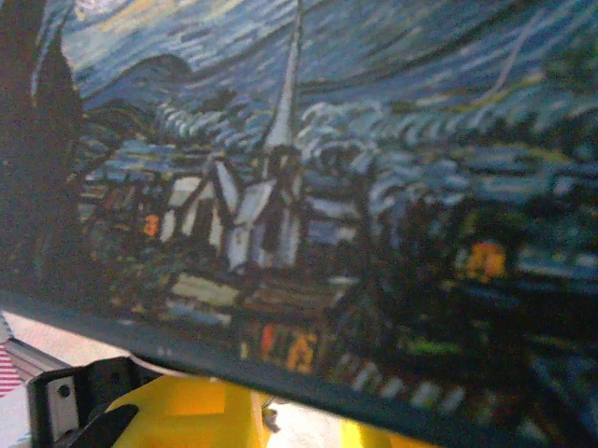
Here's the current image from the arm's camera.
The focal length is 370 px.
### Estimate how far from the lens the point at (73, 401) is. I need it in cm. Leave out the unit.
17

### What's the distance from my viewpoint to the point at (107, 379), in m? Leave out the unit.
0.19

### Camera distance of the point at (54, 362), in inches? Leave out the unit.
20

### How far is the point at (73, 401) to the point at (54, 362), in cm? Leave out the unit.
41

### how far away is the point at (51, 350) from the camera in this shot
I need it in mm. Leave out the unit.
486

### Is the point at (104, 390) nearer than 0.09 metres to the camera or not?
No.

